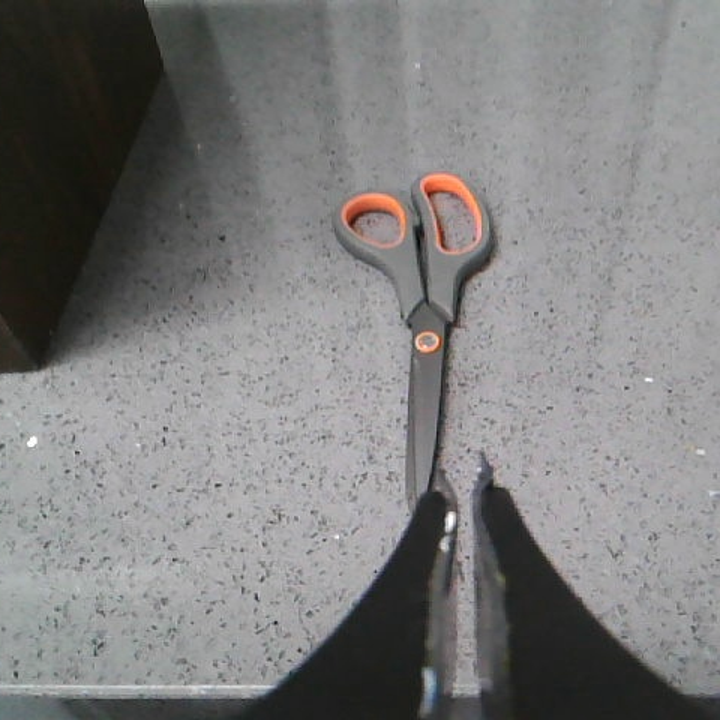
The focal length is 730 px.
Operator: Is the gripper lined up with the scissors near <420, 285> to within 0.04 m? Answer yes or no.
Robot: yes
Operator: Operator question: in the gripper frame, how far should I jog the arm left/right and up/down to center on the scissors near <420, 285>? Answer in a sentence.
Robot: Move the gripper 1.7 cm to the left and 2.3 cm down.
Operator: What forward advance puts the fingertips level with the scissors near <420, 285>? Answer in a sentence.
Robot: Along where the gripper points, the separation between its tips and the scissors near <420, 285> is 22.8 cm.
